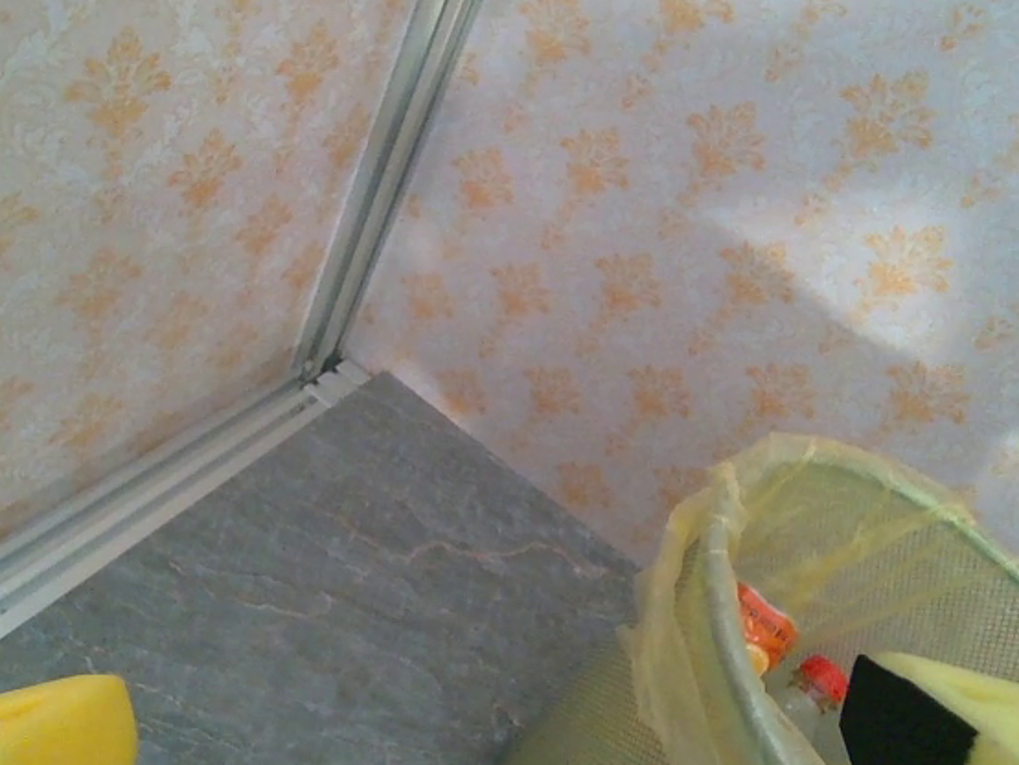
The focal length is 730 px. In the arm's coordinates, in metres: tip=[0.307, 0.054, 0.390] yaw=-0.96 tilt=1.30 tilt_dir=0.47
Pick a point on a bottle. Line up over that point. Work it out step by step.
Bottle: at (819, 686)
Where the gripper would land: below the image
Gap right in the image: about 0.338 m
Gap up in the image: about 0.174 m
Image right, in the arm's axes = (cos(yaw), sin(yaw)) = (cos(-0.96), sin(-0.96)) = (0.574, -0.819)
Image up, in the arm's axes = (-sin(yaw), cos(yaw)) = (0.819, 0.574)
Move = gap right * image right + gap up * image up = 0.338 * (0.574, -0.819) + 0.174 * (0.819, 0.574) = (0.337, -0.177) m
Goal = tip + move = (0.307, 0.054) + (0.337, -0.177) = (0.644, -0.123) m
Length of the move = sqrt(0.337^2 + (-0.177)^2) = 0.381 m
Lined up already (within 0.02 m)? 0.381 >= 0.02, so no
